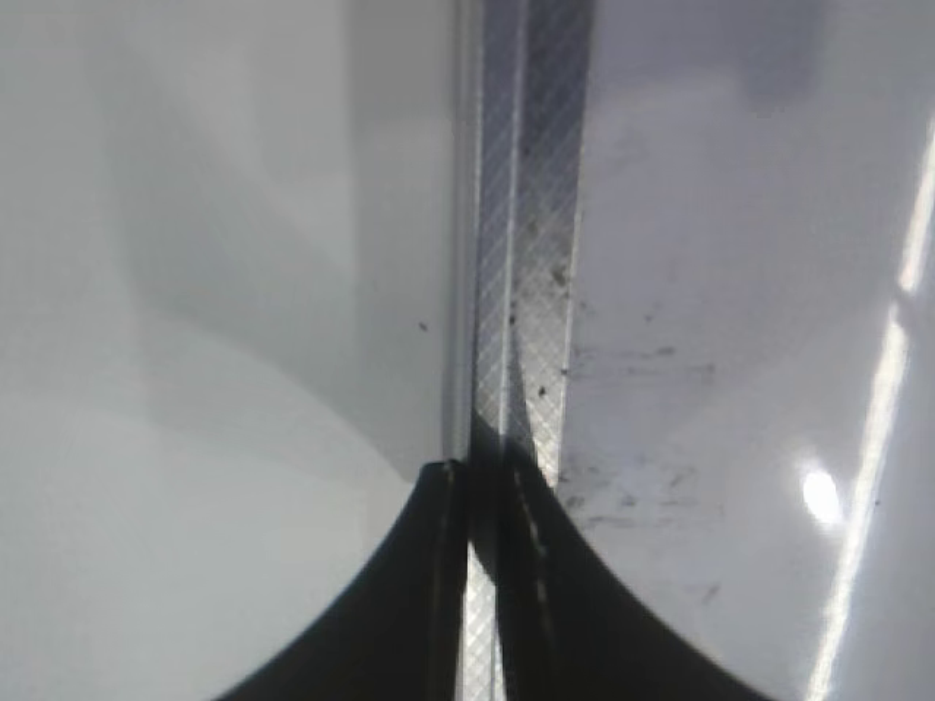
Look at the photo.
Laterally, the frame rail at pixel [533, 219] lies away from the gripper tips by one centimetre right.
The frame rail at pixel [533, 219] appears at a camera distance of twelve centimetres.
For pointing at the frame rail at pixel [533, 219], the required shift in the wrist image is up.
